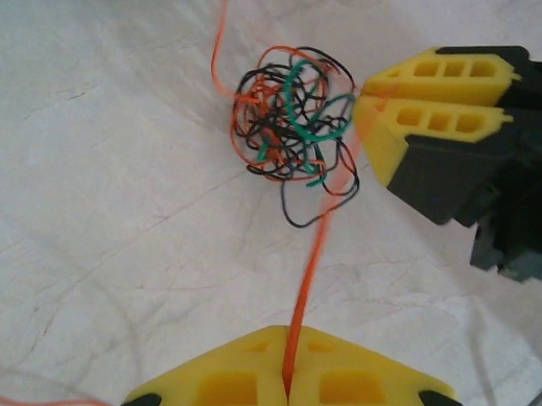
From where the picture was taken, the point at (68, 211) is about twenty-one centimetres away.
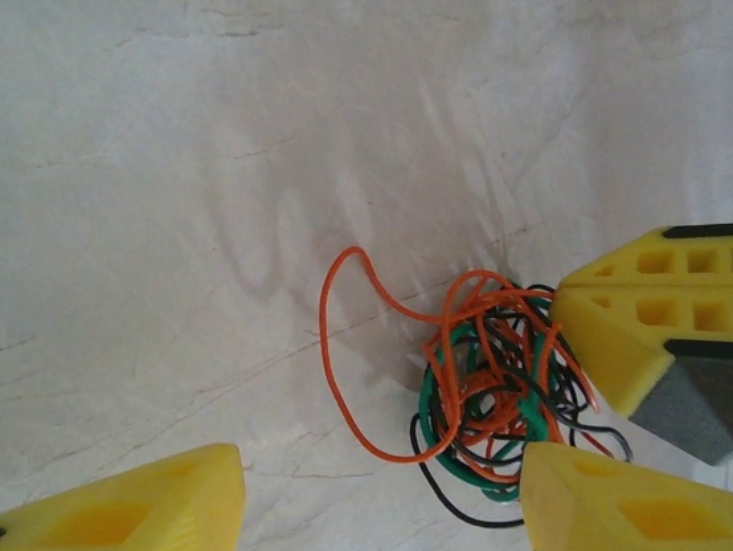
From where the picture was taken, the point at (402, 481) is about seventeen centimetres away.
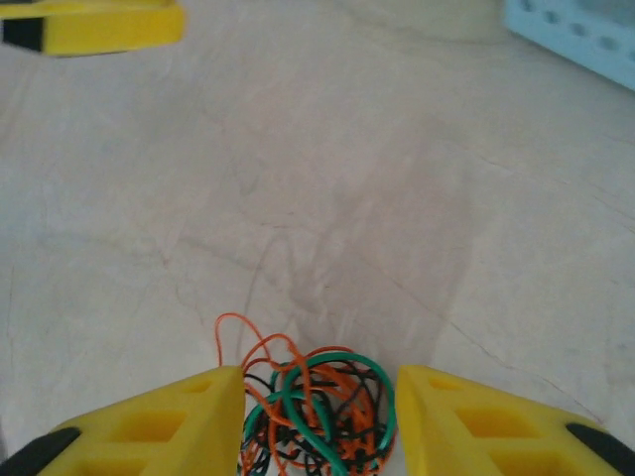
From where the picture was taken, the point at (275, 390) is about nineteen centimetres away.
